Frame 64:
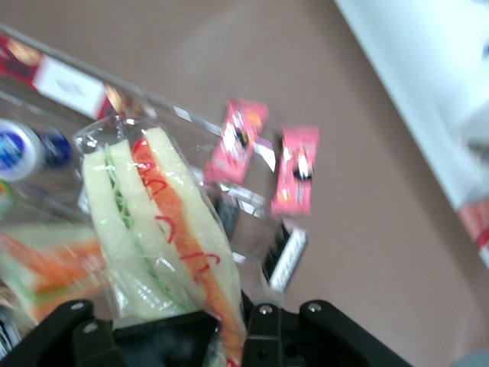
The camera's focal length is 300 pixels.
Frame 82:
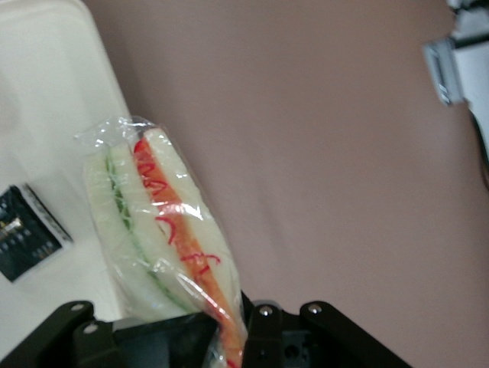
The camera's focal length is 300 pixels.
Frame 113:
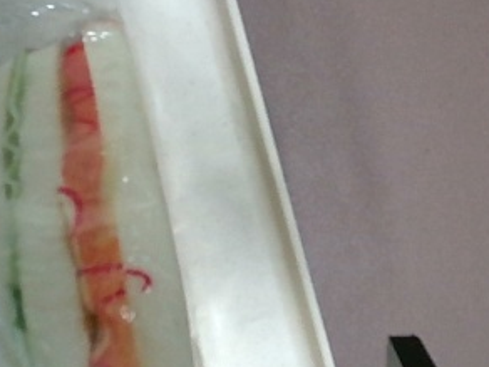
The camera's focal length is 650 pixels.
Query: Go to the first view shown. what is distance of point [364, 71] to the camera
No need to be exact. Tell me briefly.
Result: The camera is 0.48 meters from point [364, 71].
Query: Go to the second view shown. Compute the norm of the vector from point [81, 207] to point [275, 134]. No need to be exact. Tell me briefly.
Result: Around 0.22 meters.
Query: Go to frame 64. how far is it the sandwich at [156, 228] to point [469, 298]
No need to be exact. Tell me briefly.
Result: Around 0.63 meters, point to point.
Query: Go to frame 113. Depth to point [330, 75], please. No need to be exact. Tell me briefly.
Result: It's 0.22 meters away.
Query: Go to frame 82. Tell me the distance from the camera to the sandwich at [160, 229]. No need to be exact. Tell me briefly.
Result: Roughly 0.12 meters from the viewpoint.
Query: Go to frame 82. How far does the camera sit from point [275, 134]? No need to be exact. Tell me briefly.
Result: Estimated at 0.33 meters.
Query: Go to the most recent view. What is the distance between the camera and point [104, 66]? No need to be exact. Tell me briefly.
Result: Estimated at 0.18 meters.
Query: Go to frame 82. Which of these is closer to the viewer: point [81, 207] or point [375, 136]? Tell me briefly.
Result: It looks like point [81, 207] is nearer.
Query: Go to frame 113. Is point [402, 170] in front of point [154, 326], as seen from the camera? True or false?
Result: false
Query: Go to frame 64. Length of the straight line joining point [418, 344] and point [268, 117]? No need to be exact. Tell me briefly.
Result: 0.49 meters
